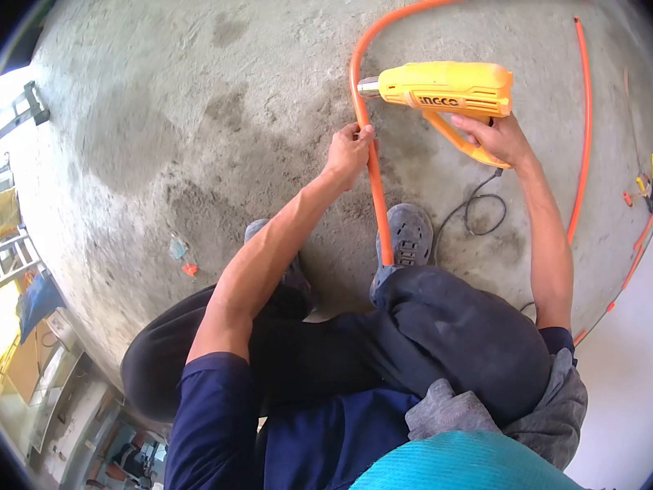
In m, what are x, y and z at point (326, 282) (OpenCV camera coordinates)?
(-0.001, 0.096, 0.633)

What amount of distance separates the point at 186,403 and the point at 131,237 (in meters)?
0.748

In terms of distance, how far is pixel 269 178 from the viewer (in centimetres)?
52.4

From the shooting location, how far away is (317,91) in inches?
17.02

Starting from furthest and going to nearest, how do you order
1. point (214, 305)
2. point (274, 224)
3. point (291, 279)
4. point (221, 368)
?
point (291, 279) > point (274, 224) > point (214, 305) > point (221, 368)

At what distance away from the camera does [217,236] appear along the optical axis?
1.982ft

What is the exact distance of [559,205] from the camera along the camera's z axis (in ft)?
1.496

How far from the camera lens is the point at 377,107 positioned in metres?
0.431

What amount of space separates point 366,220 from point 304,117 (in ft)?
0.835

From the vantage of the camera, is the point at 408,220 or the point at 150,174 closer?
the point at 408,220

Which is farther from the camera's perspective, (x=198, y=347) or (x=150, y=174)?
(x=150, y=174)

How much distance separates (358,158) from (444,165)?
0.764 feet

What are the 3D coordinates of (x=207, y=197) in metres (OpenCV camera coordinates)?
(-0.293, -0.118, 0.561)

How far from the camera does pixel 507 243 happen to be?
520mm

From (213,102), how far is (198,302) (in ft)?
1.408

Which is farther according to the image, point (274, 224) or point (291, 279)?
point (291, 279)

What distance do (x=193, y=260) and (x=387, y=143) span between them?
1.957 feet

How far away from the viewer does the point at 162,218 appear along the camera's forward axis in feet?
2.015

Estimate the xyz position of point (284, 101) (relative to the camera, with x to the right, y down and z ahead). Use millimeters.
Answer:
(-89, -293, 447)

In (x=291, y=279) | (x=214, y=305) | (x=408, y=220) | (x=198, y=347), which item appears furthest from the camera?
(x=291, y=279)

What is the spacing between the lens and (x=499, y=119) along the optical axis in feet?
0.813

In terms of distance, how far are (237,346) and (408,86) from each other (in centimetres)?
37.7

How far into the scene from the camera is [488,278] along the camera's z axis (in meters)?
0.574
